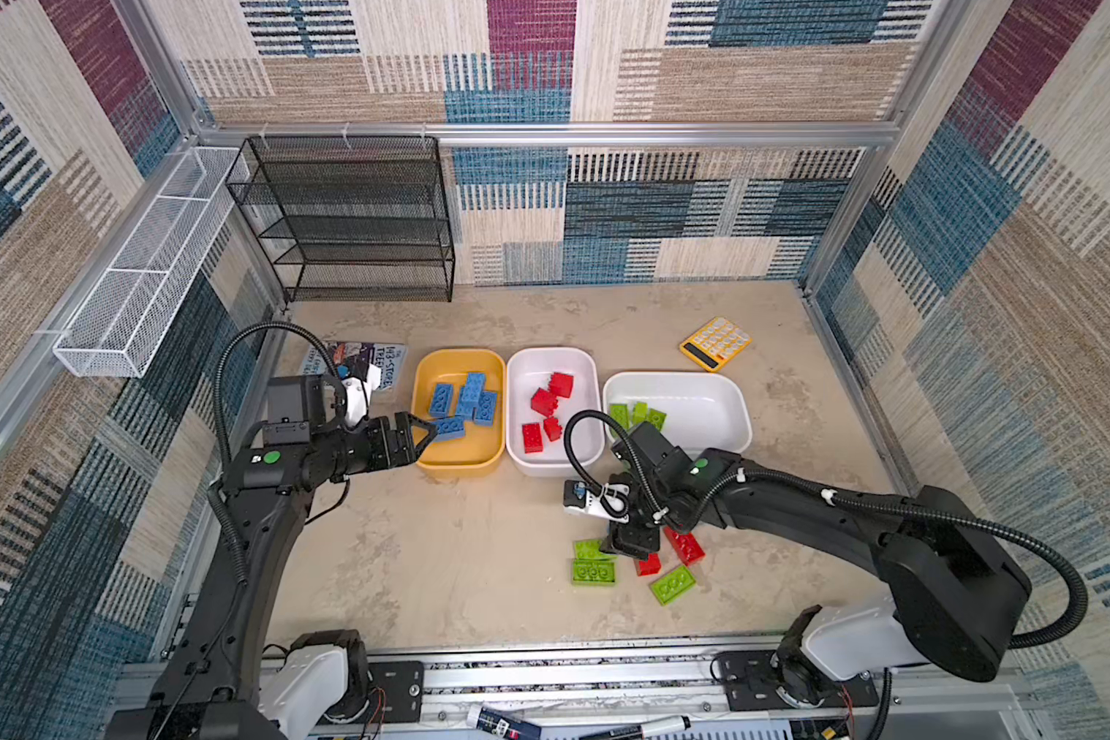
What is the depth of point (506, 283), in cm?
126.5
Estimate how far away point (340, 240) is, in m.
1.163
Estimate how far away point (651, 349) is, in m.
1.119
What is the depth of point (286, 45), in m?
0.861
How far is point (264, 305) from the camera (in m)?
1.220
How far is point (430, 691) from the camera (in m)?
0.753
